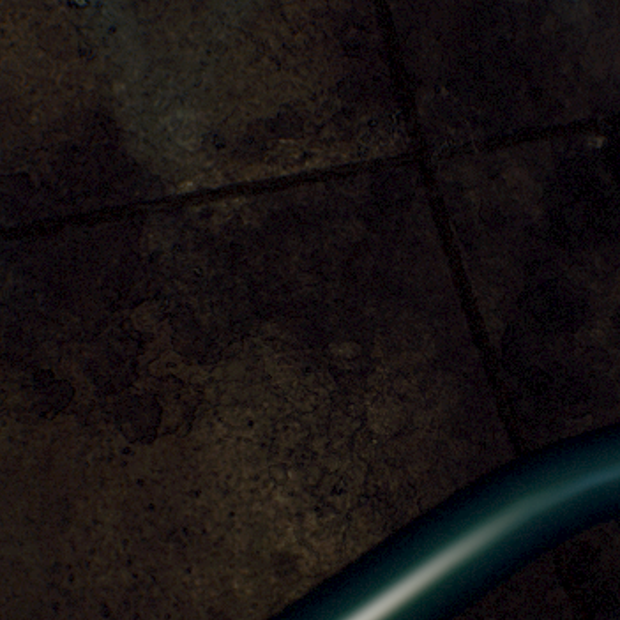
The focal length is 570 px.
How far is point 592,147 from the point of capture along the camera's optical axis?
1042 millimetres

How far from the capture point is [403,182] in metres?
1.01

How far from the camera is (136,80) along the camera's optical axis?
3.39 ft

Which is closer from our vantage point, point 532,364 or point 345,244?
point 532,364

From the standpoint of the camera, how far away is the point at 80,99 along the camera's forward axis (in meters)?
1.02

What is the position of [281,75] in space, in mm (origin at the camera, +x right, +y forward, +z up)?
(-38, 1048, 392)

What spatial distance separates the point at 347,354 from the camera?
910mm

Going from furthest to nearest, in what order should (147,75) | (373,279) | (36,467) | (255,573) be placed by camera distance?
(147,75)
(373,279)
(36,467)
(255,573)

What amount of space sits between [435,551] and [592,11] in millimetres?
1052

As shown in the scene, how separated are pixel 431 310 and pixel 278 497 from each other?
1.28ft

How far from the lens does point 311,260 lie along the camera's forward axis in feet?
3.18

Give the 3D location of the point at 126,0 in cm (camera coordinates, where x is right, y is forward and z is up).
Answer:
(-29, 105, 49)

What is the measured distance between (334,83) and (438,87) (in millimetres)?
188

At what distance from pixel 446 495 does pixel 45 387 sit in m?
0.62

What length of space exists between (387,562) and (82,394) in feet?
1.70

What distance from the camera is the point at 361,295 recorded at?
0.95 meters

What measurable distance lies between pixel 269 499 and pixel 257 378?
19cm

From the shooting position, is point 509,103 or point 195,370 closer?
point 195,370

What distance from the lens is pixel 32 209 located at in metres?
0.98

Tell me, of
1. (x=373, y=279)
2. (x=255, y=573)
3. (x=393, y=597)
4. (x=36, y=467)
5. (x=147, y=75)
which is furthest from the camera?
(x=147, y=75)

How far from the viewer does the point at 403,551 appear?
67cm

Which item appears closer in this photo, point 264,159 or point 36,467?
point 36,467

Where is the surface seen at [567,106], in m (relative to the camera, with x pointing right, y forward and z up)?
(0.49, 1.06, 0.38)
